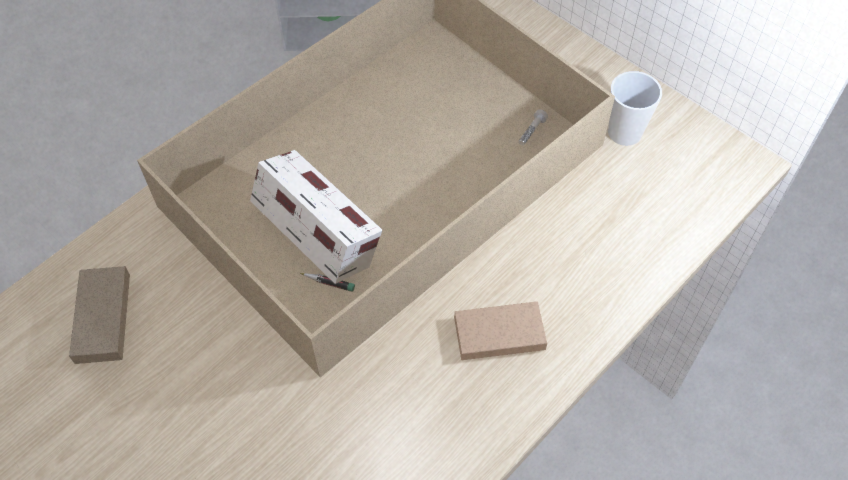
Operator: Can you tell how far the box at (x=500, y=330) is from the camera, in feet?
Robot: That's 4.4ft.
Operator: Farther one, the cup at (x=633, y=95) or pixel (x=590, y=394)?
Robot: Pixel (x=590, y=394) sits farther back.
Operator: what is the distance from camera to pixel (x=527, y=21) minus the distance to the marker at (x=329, y=282)
[feet]
Robot: Depth difference is 1.0ft.
